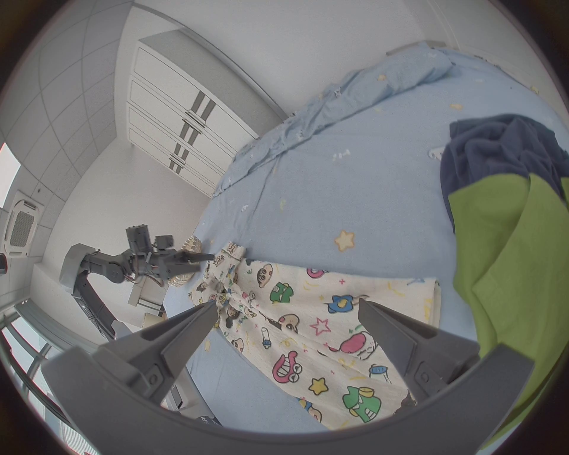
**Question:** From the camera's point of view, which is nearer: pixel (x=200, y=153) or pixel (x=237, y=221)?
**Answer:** pixel (x=237, y=221)

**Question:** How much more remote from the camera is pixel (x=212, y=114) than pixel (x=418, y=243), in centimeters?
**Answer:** 92.3

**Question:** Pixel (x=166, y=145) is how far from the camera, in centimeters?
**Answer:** 147.9

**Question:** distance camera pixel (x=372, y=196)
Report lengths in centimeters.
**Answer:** 23.8

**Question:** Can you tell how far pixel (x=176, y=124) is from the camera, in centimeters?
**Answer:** 119.8

